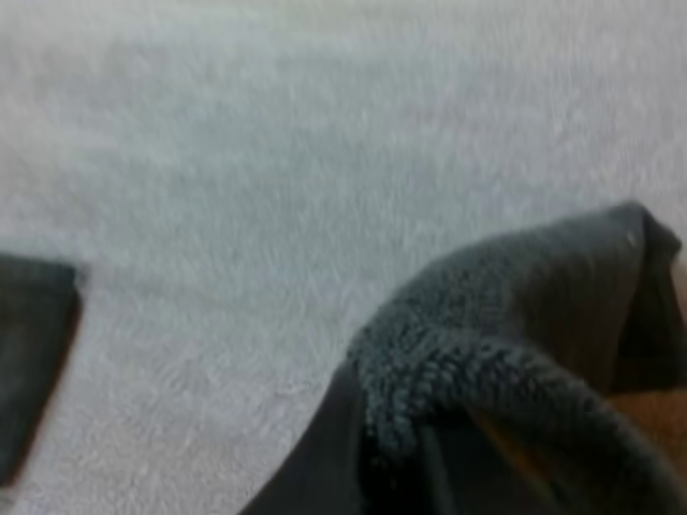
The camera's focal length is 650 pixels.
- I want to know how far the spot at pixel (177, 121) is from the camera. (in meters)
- 0.406 m
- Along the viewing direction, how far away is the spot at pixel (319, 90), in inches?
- 15.2 in
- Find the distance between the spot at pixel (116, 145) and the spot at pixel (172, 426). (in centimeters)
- 19.2 cm
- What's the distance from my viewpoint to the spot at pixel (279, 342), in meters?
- 0.314 m
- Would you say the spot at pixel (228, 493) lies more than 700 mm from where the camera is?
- nope
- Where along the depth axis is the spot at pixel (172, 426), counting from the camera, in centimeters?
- 31.1 cm
